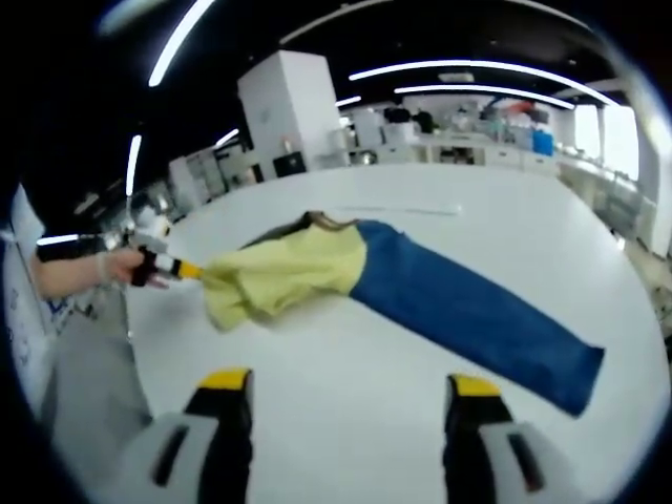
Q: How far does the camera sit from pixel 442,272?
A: The depth is 26.8 cm.
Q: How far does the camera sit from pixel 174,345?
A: The depth is 25.0 cm.
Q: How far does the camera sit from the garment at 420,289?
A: The depth is 25.2 cm.
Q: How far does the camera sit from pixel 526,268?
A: The depth is 23.4 cm.
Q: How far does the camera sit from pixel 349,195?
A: The depth is 64.4 cm.
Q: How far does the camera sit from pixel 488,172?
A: The depth is 67.0 cm.
